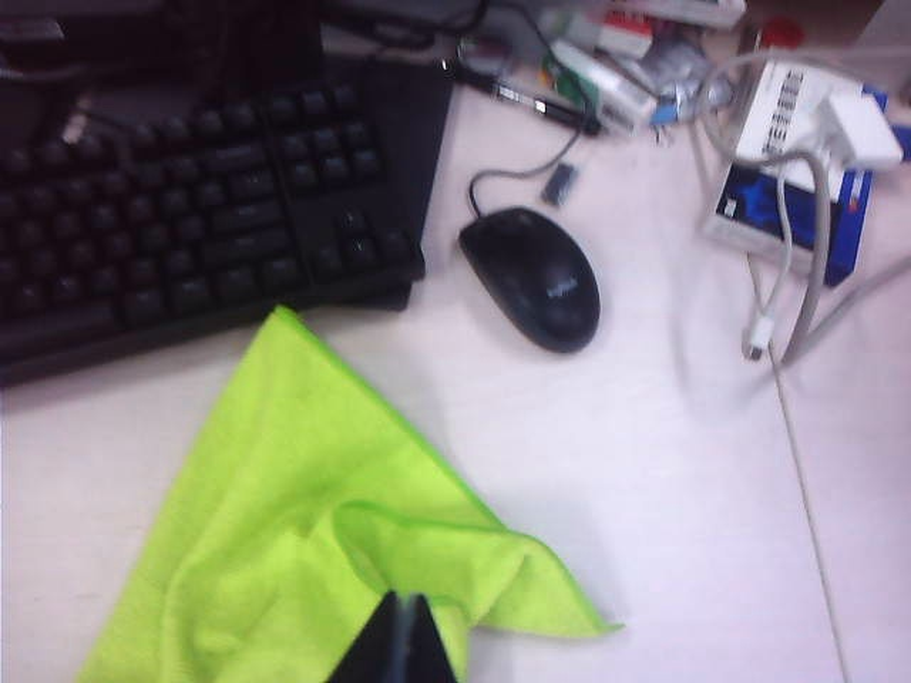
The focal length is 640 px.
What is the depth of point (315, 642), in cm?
28.4
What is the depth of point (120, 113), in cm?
43.9
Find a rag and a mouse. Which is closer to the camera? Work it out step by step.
Rag: at (329, 525), depth ≈ 30.5 cm
Mouse: at (531, 276), depth ≈ 38.4 cm
Comparison: 30.5 < 38.4
Answer: rag
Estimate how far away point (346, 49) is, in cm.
46.6
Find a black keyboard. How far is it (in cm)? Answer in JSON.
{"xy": [185, 201], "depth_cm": 36.7}
